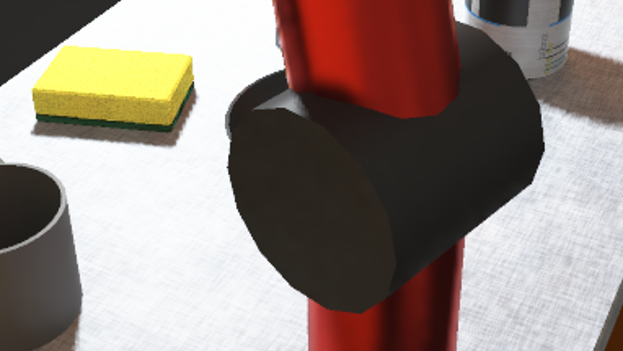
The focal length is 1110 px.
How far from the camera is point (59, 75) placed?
868 millimetres

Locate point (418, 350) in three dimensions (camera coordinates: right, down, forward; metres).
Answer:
(0.048, 0.078, 0.507)

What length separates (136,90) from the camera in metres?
0.849

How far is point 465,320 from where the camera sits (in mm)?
685

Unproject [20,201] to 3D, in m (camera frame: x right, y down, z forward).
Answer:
(-0.185, 0.016, 0.707)

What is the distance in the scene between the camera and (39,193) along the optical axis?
0.697 meters

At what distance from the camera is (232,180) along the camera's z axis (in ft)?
1.587

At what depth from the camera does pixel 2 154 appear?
835 millimetres

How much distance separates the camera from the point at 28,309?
2.139ft

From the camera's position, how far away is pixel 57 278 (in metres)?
0.660

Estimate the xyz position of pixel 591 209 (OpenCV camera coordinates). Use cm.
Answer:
(19.4, 2.3, 77.2)

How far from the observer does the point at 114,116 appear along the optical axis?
2.802ft
